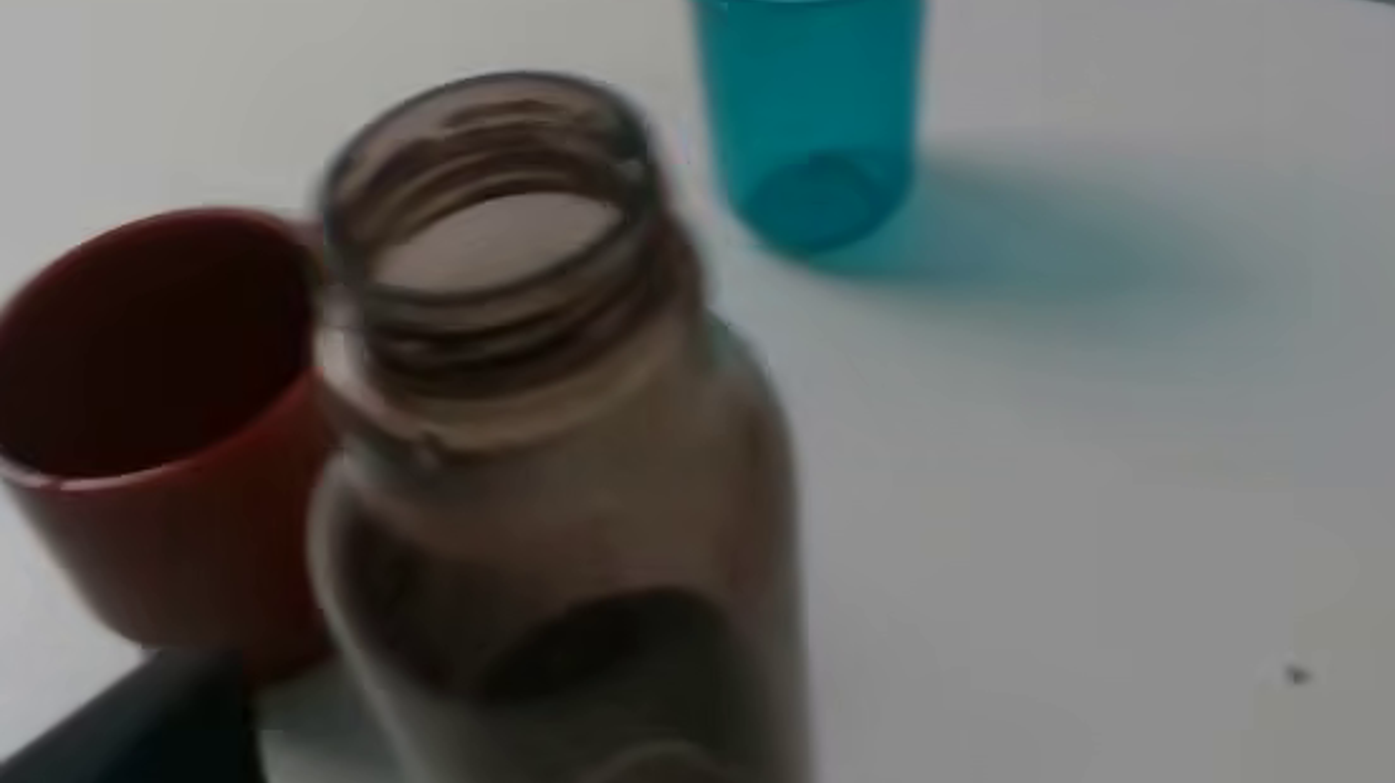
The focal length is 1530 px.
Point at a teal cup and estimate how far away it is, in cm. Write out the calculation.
Location: (809, 56)
Endpoints: (698, 55), (919, 71)
Size in the image = sqrt((919 - 698)^2 + (71 - 55)^2) = 222 px
Real size ≈ 6.1 cm
Depth = focal length * real size / size in the image = 1530 * 6.1 / 222 = 42.0 cm
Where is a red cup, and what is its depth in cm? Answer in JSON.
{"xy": [150, 423], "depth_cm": 36.3}
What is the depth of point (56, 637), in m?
0.382
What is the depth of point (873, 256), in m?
0.452
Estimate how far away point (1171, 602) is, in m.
0.371
